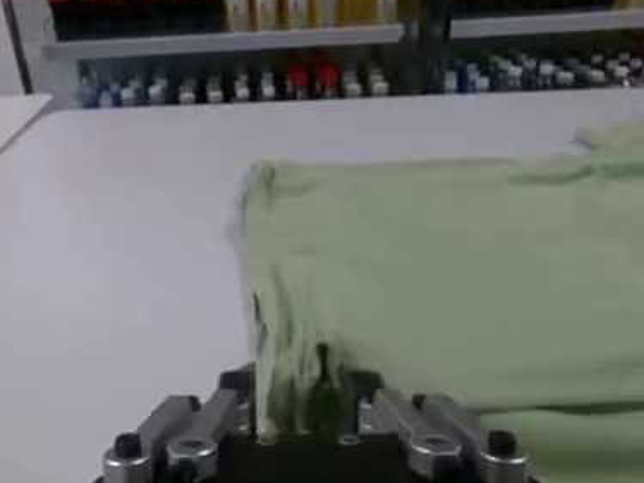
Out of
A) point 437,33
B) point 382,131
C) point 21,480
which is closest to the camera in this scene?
point 21,480

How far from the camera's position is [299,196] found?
0.43m

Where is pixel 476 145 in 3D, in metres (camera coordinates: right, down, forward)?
(0.142, -0.090, 0.543)

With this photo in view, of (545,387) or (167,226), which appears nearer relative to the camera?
(545,387)

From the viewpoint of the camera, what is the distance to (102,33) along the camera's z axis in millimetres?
1285

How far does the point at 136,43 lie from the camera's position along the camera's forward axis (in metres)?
1.26

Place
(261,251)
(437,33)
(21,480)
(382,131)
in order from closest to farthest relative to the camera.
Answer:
(21,480)
(261,251)
(382,131)
(437,33)

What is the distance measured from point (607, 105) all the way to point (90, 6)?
114.7 cm

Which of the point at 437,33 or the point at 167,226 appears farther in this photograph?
the point at 437,33

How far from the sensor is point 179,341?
30.3 cm

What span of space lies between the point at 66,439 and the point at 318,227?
211 mm

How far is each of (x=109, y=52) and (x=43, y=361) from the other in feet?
3.82

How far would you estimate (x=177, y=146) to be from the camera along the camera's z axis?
545 mm

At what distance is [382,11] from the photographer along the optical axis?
1.32 m

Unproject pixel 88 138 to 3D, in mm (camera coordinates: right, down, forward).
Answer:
(-246, -108, 571)

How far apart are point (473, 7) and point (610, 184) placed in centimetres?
102.0

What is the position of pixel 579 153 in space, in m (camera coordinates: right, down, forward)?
(0.223, -0.076, 0.515)

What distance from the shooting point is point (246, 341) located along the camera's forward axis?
30.5 cm

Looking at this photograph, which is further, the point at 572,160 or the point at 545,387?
the point at 572,160

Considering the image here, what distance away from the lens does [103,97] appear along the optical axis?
4.558 feet

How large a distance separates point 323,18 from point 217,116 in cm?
80.3

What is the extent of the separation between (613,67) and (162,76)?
114.4 cm

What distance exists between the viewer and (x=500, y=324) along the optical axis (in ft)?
1.01
